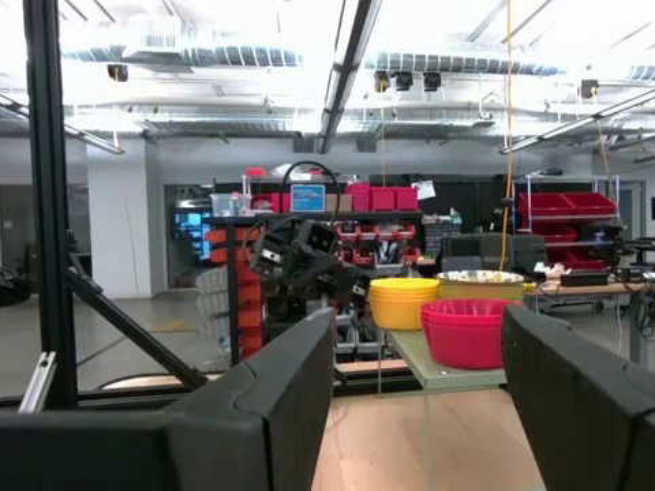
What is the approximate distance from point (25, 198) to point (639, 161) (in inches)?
269.63

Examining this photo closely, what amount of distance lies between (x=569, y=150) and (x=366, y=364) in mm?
5131

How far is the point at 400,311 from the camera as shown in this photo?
2.038 feet

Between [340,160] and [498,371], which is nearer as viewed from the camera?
[498,371]

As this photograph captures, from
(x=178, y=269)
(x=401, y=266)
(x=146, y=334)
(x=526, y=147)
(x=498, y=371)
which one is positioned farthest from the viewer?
(x=178, y=269)

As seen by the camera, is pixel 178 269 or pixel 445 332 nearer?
pixel 445 332

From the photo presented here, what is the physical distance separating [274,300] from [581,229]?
166.46 inches

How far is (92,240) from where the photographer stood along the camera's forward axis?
17.417 ft

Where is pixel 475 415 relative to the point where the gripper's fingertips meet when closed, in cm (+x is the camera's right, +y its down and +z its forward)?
(20.4, 24.0, 54.1)

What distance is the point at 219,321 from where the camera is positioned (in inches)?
113.22

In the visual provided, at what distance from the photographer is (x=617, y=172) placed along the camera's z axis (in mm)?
4832

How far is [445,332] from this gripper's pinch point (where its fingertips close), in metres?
0.36

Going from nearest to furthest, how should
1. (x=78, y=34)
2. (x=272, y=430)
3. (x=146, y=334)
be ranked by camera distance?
(x=272, y=430) → (x=146, y=334) → (x=78, y=34)

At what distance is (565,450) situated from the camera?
7.2cm

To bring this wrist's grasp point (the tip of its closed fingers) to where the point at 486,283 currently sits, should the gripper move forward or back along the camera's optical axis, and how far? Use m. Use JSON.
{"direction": "forward", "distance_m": 0.439}

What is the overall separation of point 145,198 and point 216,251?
287.3cm

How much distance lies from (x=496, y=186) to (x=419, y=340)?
15.261ft

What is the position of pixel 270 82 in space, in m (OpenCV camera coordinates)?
(-0.552, -1.626, 4.477)

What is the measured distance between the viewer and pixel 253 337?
110.82 inches

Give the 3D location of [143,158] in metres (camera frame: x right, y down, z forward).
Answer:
(-2.100, -0.999, 5.311)

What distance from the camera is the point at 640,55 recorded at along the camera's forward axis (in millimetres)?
3923

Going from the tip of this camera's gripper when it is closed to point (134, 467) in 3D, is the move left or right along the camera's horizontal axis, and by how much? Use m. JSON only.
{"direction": "left", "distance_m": 0.037}

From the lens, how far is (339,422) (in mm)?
658

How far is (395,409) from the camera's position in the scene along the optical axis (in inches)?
27.15

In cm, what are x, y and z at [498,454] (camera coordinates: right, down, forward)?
(21.5, 26.3, 53.1)

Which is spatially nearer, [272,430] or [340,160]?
[272,430]

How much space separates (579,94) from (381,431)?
4.99 meters
